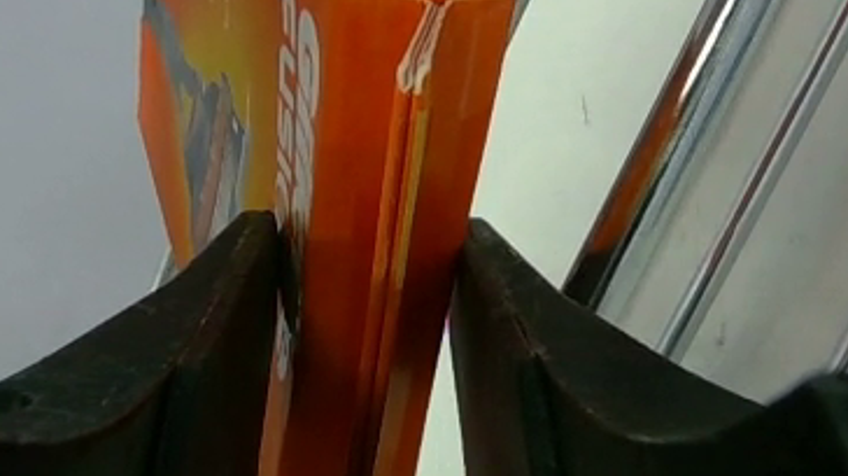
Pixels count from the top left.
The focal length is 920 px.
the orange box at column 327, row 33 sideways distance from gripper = 0.2 centimetres left
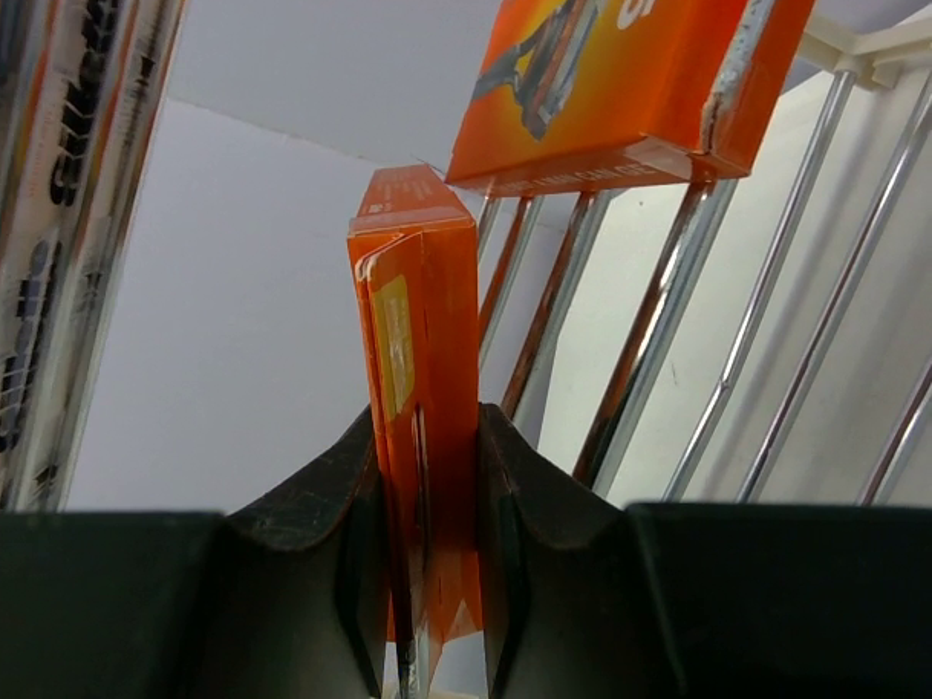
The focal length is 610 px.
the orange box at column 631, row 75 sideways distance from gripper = 4.2 centimetres right
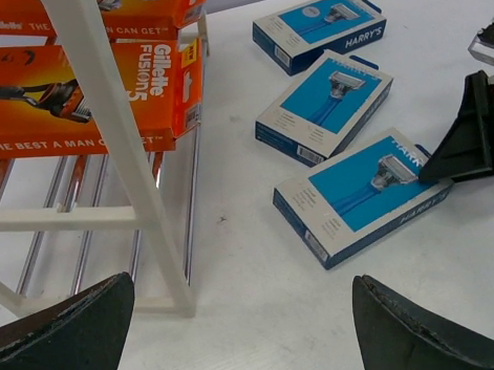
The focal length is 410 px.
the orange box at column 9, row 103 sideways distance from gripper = 18.2 centimetres left
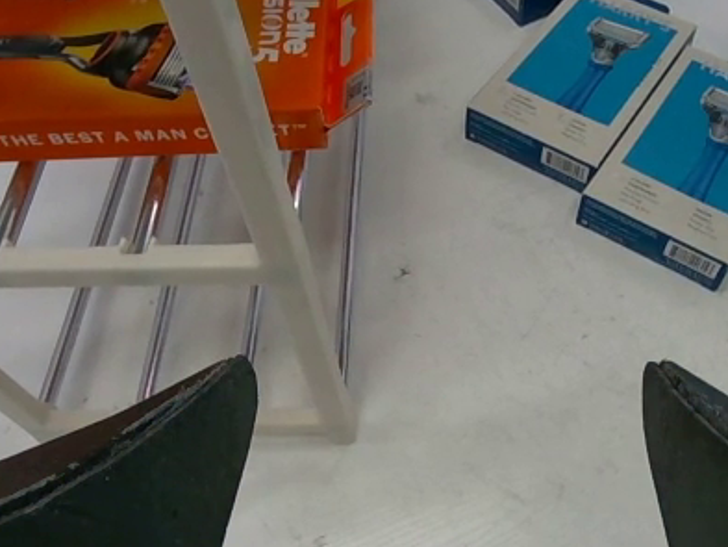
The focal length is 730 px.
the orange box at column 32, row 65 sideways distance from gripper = 18.7 centimetres left
